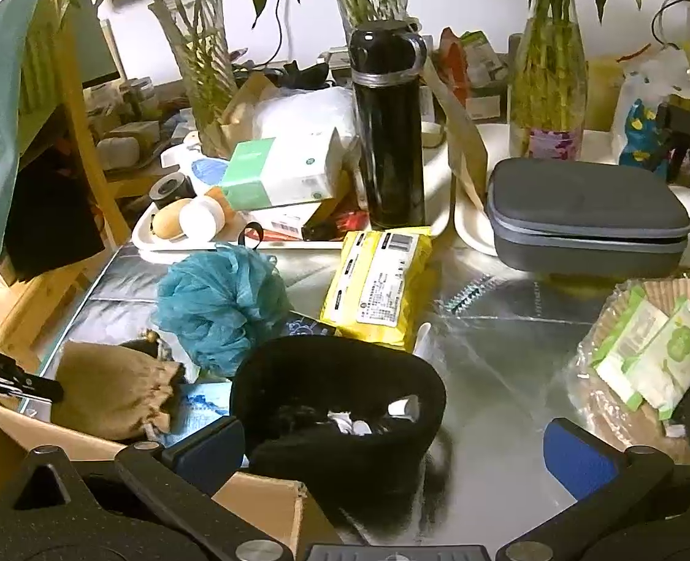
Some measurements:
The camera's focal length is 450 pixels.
- depth at the point at column 495, row 88: 79.0 cm
- farther object (the point at column 43, row 266 | the point at column 538, row 336): The point at column 43, row 266
- measured depth of the point at column 372, row 86: 39.7 cm
- direct distance the point at column 372, row 86–the point at column 613, row 101: 47.6 cm
- nearest to cam (the point at column 672, row 234|the point at column 145, row 266): The point at column 672, row 234
- camera depth of the point at column 613, row 101: 61.6 cm
- range the point at column 495, row 88 to the point at column 145, row 266: 68.1 cm
